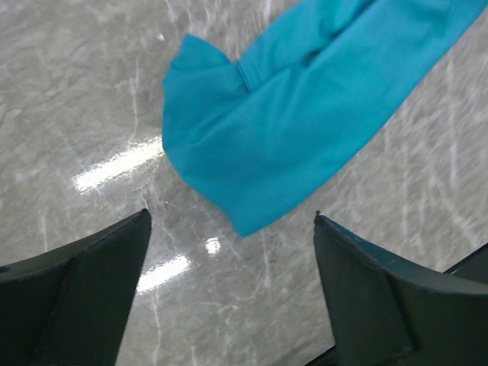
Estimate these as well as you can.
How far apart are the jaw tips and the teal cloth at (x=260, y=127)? ~18.3 centimeters
